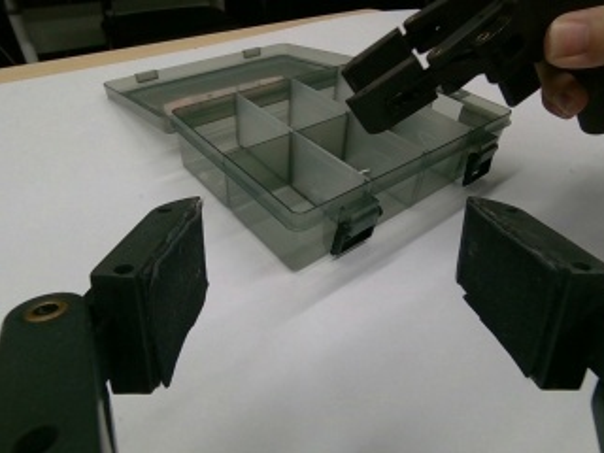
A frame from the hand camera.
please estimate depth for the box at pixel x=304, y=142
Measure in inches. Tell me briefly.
The z-distance from the camera to the box at pixel x=304, y=142 is 9.5 in.
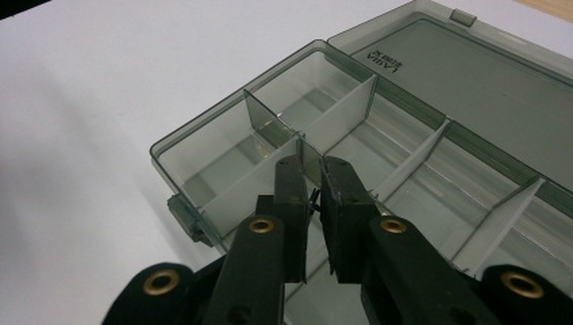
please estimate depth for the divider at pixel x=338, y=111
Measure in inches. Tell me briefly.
The z-distance from the camera to the divider at pixel x=338, y=111 is 6.6 in.
